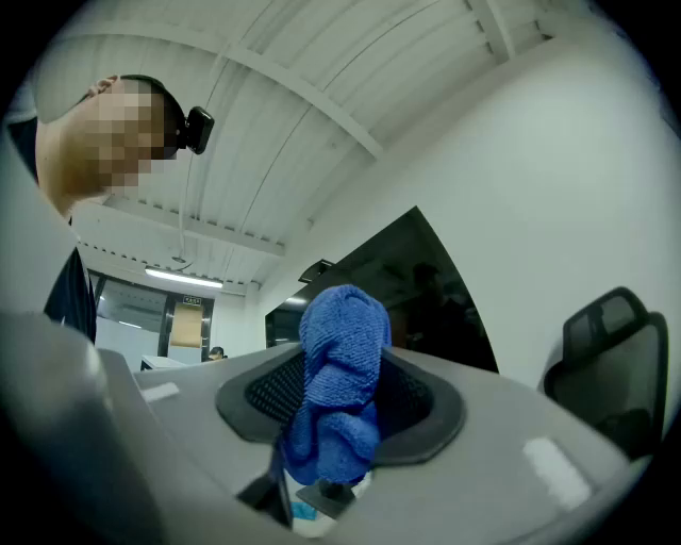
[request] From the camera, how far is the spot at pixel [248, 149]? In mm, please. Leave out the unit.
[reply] 1079
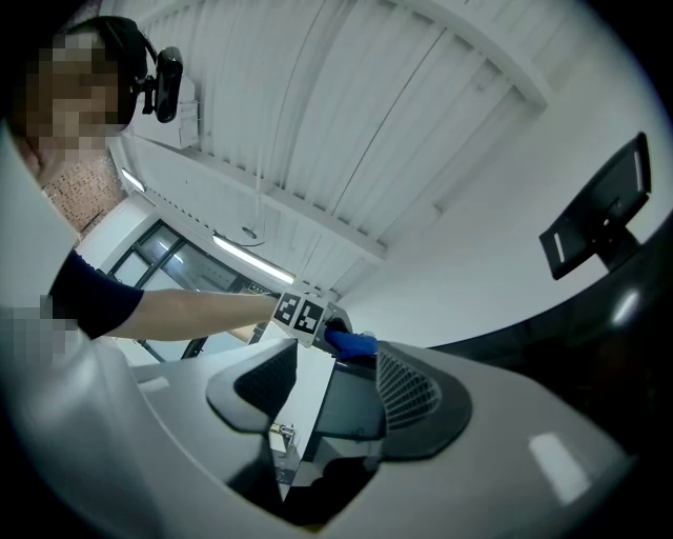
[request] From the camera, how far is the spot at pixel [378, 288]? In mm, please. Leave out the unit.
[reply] 1456
